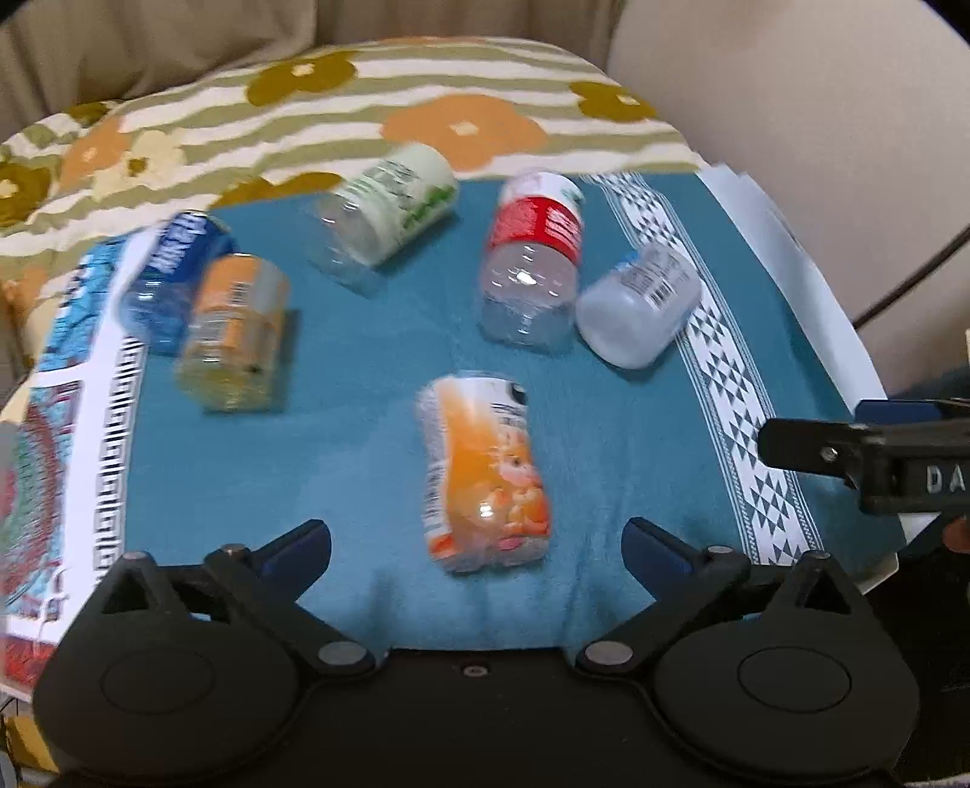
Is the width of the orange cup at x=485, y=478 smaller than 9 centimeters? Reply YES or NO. YES
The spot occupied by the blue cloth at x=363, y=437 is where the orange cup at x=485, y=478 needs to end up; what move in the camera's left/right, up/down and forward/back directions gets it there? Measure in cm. left: 6.8 centimeters / up: 1.5 centimeters / forward: 6.1 centimeters
